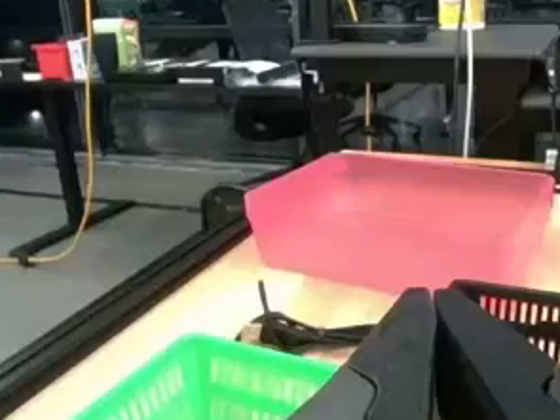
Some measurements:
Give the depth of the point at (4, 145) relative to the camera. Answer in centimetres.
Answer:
481.3 centimetres.
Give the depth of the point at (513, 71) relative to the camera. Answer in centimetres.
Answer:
100.4 centimetres.
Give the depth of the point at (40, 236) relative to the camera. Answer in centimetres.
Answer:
307.9 centimetres.
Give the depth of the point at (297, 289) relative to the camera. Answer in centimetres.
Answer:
53.7 centimetres.
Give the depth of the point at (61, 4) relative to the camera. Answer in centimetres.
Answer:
385.5 centimetres.
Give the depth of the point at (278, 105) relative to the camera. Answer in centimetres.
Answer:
298.1 centimetres.
